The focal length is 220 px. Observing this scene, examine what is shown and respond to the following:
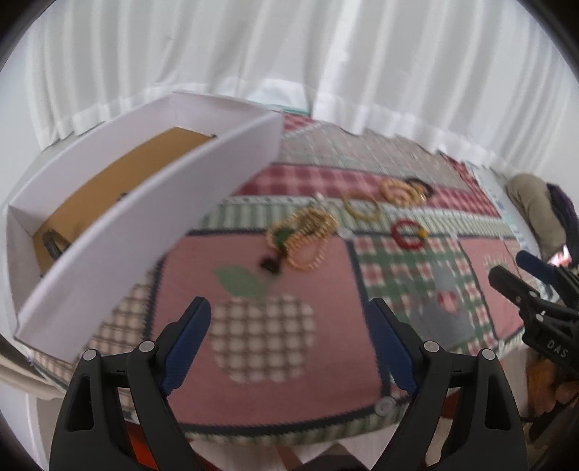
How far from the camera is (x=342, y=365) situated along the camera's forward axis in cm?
19.7

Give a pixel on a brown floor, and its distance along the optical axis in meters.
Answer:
[134,170], 0.346 meters

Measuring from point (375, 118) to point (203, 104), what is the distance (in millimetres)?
485

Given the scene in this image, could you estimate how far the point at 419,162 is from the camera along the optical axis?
52.7 centimetres

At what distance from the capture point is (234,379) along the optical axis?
17.6 cm

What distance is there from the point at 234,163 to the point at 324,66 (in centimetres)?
42.3

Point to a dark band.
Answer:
(425, 184)

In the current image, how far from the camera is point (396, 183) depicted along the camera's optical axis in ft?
1.354

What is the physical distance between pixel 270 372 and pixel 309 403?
49 mm

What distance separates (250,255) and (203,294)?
75 mm

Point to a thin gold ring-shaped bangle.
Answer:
[362, 210]

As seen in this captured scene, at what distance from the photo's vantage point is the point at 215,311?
0.728 feet

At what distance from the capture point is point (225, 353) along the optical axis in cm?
19.4

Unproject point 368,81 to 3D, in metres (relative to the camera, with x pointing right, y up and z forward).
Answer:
(0.204, 0.401, 0.437)

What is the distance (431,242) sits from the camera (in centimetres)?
33.1

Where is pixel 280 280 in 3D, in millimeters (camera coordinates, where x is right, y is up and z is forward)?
(-9, -47, 256)

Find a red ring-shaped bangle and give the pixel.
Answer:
(408, 233)

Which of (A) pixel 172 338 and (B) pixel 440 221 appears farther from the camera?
(B) pixel 440 221

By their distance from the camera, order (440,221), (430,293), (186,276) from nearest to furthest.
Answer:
(186,276) < (430,293) < (440,221)

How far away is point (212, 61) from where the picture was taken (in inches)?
16.98

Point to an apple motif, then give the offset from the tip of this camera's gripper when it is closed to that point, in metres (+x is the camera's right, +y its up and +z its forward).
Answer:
(260, 337), offset (-0.028, -0.064, 0.080)

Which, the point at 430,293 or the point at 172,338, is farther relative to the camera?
the point at 430,293
